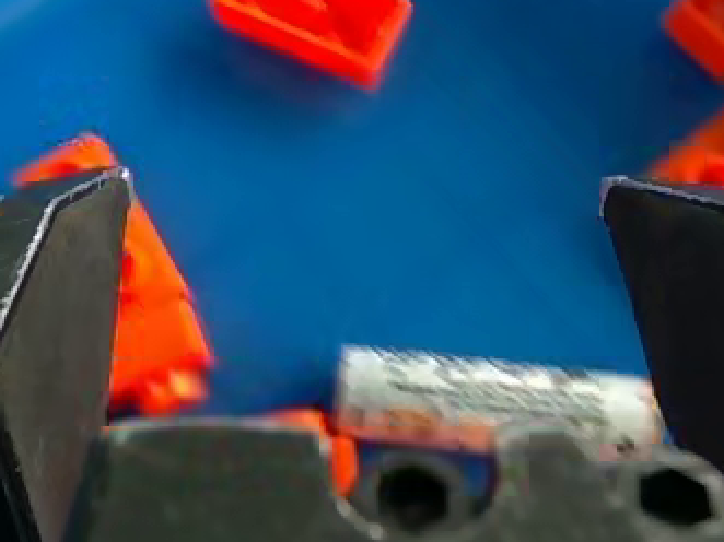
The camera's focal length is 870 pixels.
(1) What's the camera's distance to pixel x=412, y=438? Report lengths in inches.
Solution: ~5.7 inches
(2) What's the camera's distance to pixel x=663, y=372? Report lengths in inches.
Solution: ~3.7 inches
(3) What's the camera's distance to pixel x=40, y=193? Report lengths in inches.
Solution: ~3.3 inches
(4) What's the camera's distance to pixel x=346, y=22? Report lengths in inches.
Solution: ~6.7 inches
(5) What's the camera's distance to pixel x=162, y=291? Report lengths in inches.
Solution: ~5.7 inches
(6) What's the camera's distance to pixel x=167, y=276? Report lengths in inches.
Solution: ~5.7 inches
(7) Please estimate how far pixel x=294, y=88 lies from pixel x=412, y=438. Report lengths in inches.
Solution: ~2.9 inches
